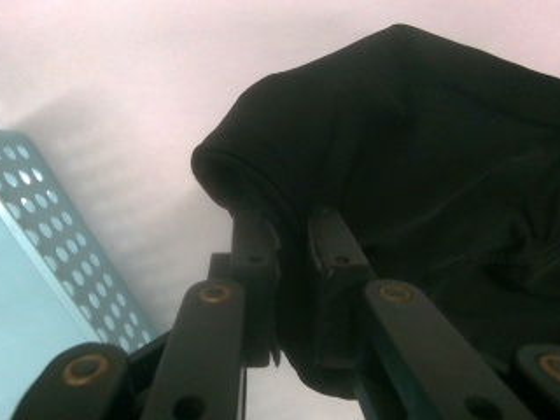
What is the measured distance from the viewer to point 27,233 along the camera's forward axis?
0.158 m

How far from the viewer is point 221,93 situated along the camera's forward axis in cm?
24.0

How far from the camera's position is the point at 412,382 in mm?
54

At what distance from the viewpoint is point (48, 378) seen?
0.165 feet

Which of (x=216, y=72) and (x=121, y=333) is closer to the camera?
(x=121, y=333)

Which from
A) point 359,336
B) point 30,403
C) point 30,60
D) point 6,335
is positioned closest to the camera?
point 30,403

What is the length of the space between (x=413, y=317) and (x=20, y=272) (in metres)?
0.259

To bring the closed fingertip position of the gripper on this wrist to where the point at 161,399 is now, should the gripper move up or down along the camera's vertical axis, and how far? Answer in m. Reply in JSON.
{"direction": "down", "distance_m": 0.017}

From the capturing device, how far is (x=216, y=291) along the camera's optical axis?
2.85 inches

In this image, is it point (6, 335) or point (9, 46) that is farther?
point (6, 335)

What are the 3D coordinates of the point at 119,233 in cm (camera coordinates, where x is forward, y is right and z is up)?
(24.6, -10.7, -1.6)

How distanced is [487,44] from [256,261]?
10.35 inches

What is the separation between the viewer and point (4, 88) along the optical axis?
8.48 inches

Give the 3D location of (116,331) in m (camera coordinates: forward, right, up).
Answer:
(0.199, -0.089, -0.066)

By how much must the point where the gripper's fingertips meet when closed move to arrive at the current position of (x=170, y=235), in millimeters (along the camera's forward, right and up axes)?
(139, -74, -10)

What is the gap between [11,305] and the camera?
239 mm

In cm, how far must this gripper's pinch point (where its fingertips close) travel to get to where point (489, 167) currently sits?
13.5

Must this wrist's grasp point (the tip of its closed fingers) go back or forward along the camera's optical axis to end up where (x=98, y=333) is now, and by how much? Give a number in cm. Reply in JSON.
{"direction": "forward", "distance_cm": 6.4}

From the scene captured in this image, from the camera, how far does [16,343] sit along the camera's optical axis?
0.244 metres

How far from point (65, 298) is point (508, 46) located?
0.311 metres

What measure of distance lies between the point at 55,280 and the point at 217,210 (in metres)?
0.115

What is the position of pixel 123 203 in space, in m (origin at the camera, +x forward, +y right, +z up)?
(0.243, -0.103, 0.004)

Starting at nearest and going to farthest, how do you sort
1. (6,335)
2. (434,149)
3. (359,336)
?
(359,336) → (434,149) → (6,335)

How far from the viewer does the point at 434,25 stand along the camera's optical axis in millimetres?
256

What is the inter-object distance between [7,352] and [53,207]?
0.407ft

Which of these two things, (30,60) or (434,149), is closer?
(434,149)
